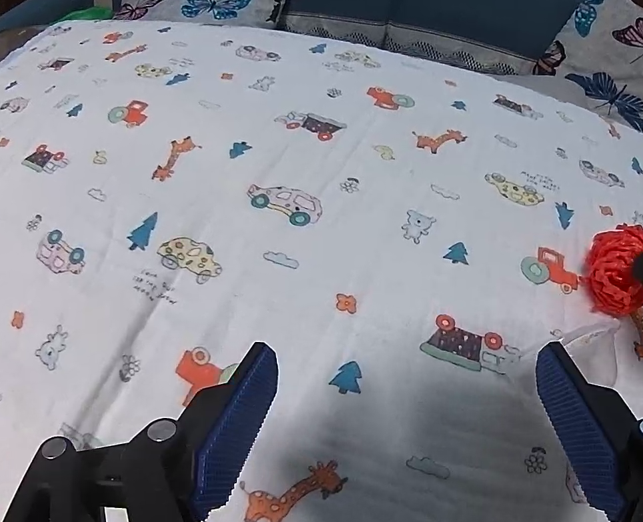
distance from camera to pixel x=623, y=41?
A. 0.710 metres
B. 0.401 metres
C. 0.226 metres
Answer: A. 0.710 metres
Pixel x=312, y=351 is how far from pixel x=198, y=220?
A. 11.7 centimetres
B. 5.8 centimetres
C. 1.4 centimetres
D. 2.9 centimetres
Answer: A. 11.7 centimetres
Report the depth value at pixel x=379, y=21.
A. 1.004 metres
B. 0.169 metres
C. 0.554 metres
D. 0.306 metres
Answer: A. 1.004 metres
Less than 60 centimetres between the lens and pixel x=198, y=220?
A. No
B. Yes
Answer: B. Yes
